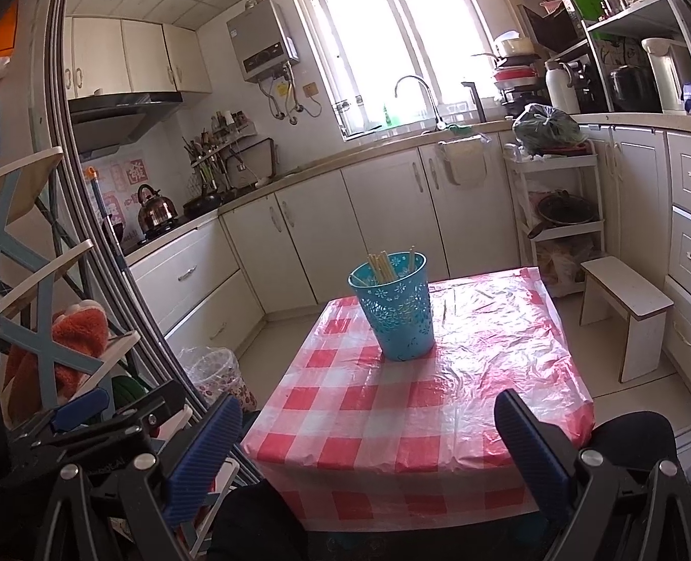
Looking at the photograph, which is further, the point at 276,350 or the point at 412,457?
the point at 276,350

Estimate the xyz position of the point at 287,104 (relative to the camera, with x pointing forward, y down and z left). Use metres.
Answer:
(1.785, -1.159, 0.397)

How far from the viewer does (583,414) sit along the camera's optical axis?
264mm

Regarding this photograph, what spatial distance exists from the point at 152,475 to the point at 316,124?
2.063 m

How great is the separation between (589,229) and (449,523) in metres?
1.207

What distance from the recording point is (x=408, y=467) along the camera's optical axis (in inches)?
12.70

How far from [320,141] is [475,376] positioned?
1.819m

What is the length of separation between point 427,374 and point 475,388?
0.296 feet

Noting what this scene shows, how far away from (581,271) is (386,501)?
1.179 metres

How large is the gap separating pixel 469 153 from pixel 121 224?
5.178ft

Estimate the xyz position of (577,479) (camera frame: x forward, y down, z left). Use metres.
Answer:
(0.055, 0.054, -0.064)

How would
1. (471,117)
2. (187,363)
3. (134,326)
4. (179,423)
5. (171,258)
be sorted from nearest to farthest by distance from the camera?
(179,423) < (134,326) < (187,363) < (171,258) < (471,117)

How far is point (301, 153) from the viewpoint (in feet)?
6.307

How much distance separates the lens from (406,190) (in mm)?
1369

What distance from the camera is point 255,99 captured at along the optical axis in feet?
5.912

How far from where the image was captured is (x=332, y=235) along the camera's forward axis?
1559mm

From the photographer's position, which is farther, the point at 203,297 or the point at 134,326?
the point at 203,297

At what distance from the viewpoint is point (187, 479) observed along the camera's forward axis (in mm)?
69

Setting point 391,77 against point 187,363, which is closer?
point 187,363

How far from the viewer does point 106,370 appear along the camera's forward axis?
33.6 centimetres

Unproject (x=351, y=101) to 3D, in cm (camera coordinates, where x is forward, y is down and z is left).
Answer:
(177.0, -115.9, -1.5)

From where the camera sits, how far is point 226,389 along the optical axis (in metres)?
1.071

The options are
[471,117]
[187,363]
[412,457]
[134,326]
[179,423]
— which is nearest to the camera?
[412,457]
